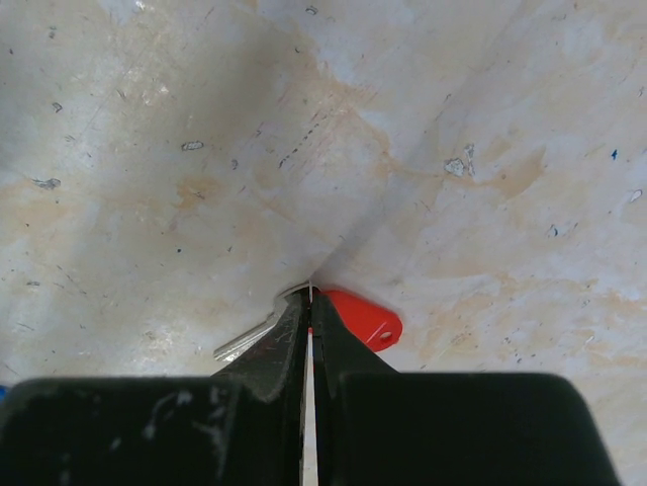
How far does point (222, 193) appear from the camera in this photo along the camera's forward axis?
12.5cm

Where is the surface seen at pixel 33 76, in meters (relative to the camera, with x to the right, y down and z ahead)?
(-0.073, -0.043, 0.099)

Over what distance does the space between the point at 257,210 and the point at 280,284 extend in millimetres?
32

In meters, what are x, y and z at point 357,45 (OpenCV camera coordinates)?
(0.009, -0.056, 0.109)

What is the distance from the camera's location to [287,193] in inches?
5.07

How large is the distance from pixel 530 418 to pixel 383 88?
10.4 cm

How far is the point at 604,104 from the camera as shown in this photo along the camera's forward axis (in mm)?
133

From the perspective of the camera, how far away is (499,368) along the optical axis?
0.662 ft

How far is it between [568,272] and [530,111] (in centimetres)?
8.2

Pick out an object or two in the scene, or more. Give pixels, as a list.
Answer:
- metal blade (246, 342)

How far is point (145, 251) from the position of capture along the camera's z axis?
0.427 feet

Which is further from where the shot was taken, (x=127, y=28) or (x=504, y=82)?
(x=504, y=82)

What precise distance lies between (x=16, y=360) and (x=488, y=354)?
0.201 meters

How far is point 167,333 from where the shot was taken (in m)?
0.150

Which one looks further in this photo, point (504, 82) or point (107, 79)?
point (504, 82)

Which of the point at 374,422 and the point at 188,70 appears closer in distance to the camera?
the point at 374,422

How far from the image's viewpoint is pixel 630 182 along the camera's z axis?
0.503 feet

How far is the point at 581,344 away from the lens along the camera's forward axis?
0.206 m
